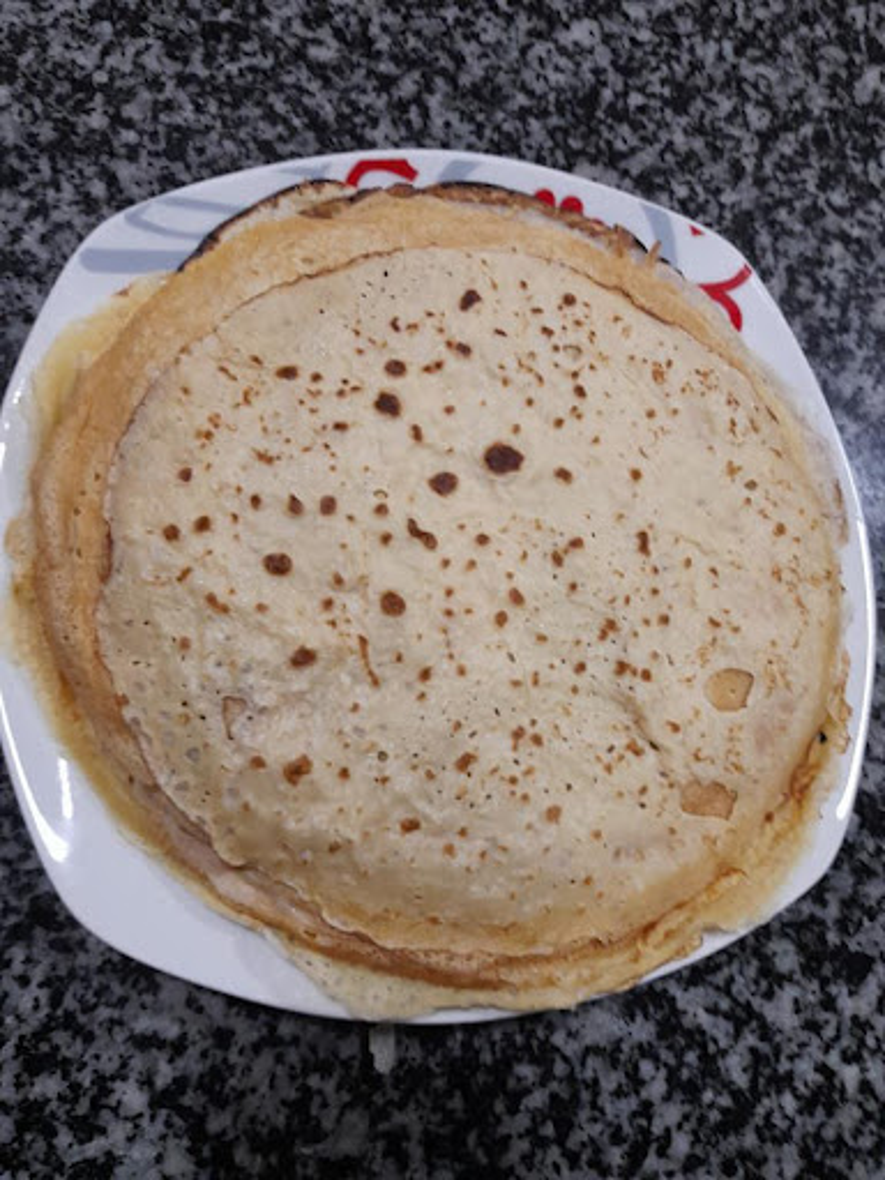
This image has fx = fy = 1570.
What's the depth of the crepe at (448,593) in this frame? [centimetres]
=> 44.8
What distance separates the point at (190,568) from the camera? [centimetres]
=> 44.4
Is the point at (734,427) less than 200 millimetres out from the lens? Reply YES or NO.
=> NO.
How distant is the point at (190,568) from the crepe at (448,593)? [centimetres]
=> 7.3
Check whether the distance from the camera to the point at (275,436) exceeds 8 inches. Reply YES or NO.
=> YES.
